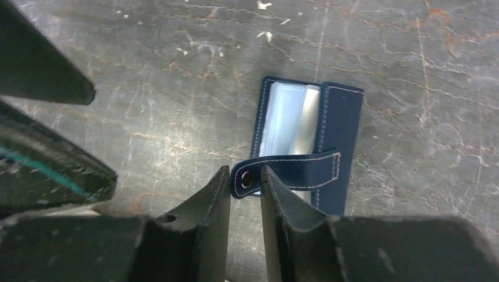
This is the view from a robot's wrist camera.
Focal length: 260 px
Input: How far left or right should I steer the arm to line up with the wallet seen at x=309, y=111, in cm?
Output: Around 4.6 centimeters to the right.
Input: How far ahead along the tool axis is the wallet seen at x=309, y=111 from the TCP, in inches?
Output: The wallet seen at x=309, y=111: 2.0 inches.
